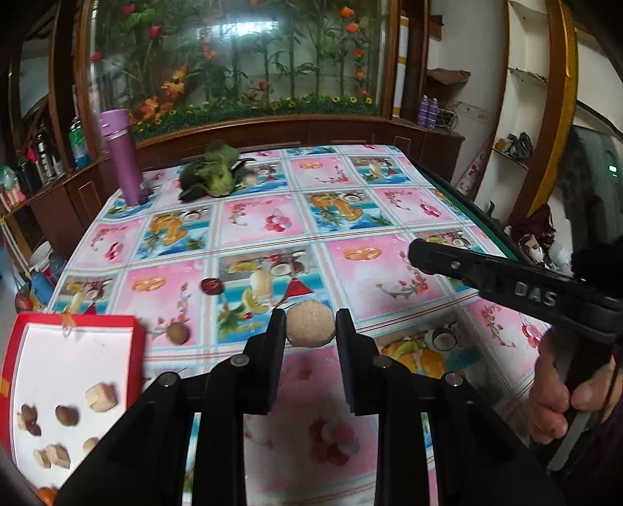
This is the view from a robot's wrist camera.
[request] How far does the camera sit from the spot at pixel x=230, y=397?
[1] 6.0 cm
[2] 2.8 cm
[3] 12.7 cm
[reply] [1] 6.0 cm
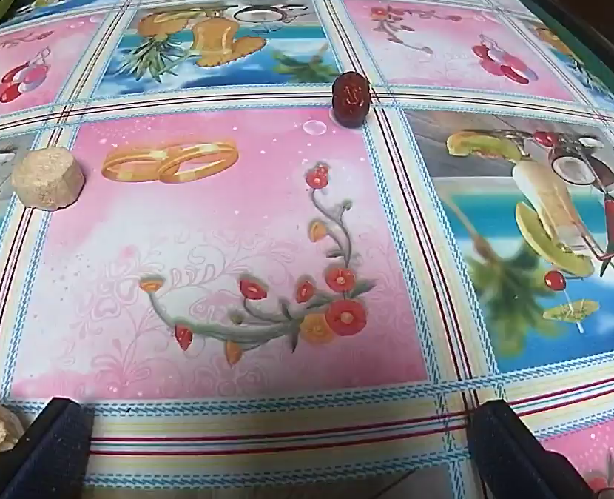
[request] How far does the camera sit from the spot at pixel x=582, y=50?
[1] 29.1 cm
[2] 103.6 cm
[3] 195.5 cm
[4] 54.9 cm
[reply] [1] 29.1 cm
